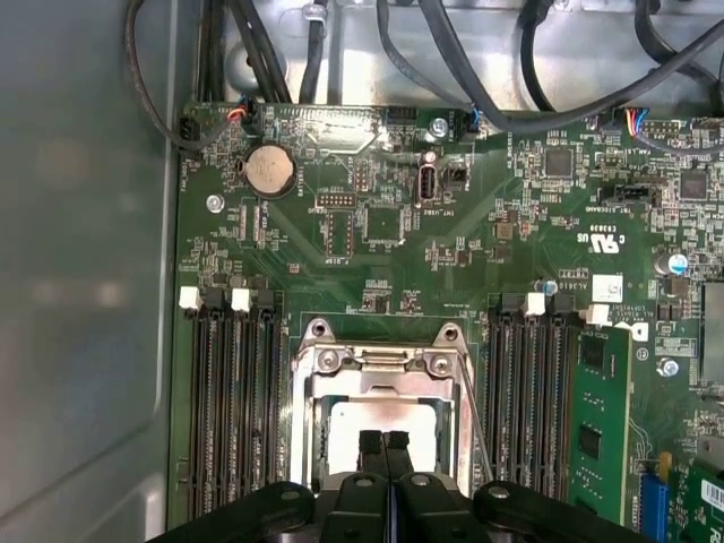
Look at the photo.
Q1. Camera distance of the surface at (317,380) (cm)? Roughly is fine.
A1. The camera is separated from the surface at (317,380) by 18 cm.

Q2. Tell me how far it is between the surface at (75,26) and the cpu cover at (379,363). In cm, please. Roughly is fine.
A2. Going straight from the surface at (75,26) to the cpu cover at (379,363) covers 15 cm.

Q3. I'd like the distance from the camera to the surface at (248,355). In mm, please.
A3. From the lens, the surface at (248,355) is about 189 mm away.

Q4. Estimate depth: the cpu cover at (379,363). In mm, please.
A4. The camera is separated from the cpu cover at (379,363) by 184 mm.

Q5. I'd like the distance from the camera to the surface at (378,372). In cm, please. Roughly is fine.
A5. Measured from the camera, the surface at (378,372) is 18 cm away.

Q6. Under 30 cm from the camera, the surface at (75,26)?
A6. Yep.

